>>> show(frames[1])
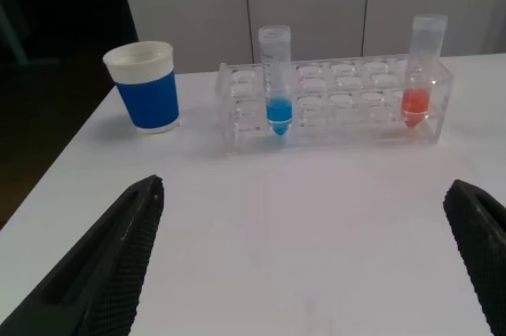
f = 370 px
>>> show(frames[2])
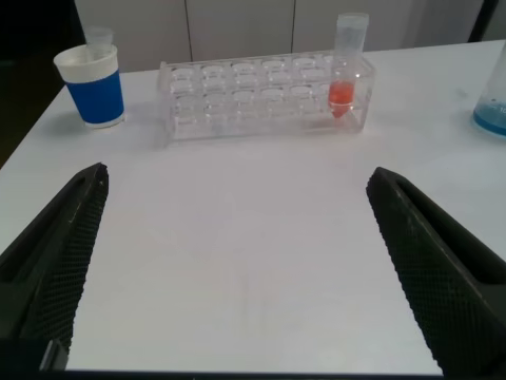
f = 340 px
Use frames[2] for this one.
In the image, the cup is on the left.
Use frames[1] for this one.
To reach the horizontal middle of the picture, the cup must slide right.
